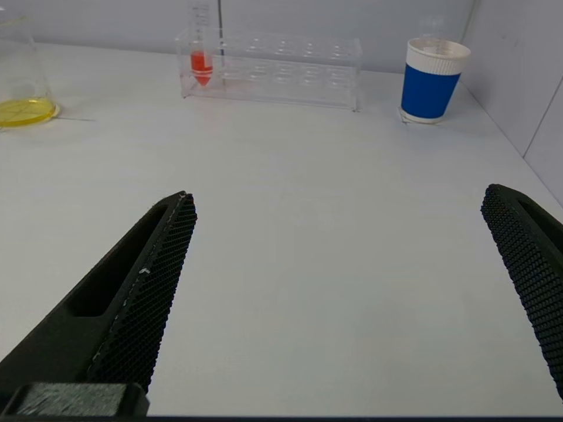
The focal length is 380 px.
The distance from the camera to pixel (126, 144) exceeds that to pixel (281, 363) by 19.5 centimeters.
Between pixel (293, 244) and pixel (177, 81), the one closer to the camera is pixel (293, 244).
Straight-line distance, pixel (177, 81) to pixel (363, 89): 27.6 centimeters.
